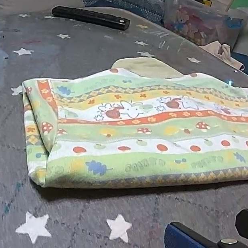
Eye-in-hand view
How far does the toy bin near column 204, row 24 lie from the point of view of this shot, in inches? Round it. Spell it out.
fifty-eight inches
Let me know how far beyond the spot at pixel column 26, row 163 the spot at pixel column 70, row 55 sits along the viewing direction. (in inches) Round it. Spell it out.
eight inches
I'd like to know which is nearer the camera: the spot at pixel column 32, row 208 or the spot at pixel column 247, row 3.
the spot at pixel column 32, row 208
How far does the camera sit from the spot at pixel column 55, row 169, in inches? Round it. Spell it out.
eight inches
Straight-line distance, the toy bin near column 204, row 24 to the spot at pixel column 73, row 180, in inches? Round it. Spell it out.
fifty-seven inches
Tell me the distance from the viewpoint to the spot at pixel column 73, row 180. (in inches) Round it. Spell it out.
eight inches
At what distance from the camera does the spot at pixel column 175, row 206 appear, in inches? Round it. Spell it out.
nine inches
